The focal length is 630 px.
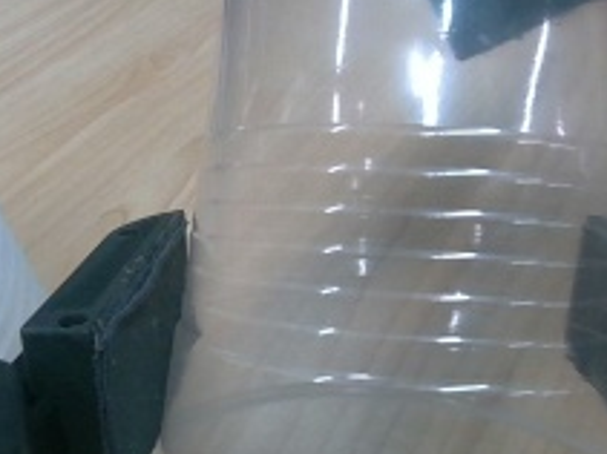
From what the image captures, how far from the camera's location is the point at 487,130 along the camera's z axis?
71 millimetres

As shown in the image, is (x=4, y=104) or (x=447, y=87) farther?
(x=4, y=104)

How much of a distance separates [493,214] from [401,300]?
0.014 m

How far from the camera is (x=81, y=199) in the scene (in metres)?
0.241

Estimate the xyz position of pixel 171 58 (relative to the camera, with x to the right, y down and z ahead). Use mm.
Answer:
(-65, -83, 311)

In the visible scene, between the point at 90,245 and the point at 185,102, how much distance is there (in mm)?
89

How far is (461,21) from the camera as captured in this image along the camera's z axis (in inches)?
2.83

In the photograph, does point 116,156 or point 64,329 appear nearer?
point 64,329

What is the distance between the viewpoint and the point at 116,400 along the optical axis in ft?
0.238

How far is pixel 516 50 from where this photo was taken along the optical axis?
2.83 inches

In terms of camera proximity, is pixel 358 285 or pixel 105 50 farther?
pixel 105 50

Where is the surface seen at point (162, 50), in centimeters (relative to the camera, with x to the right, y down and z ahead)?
(-7.0, -8.9, 31.8)

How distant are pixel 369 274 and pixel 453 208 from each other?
12mm

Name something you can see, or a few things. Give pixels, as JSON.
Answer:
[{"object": "single clear plastic cup", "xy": [418, 254]}]

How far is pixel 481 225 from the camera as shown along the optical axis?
7.1 cm

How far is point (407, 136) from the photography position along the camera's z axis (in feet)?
0.237

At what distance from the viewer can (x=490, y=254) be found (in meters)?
0.071

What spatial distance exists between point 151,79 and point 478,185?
25.4cm
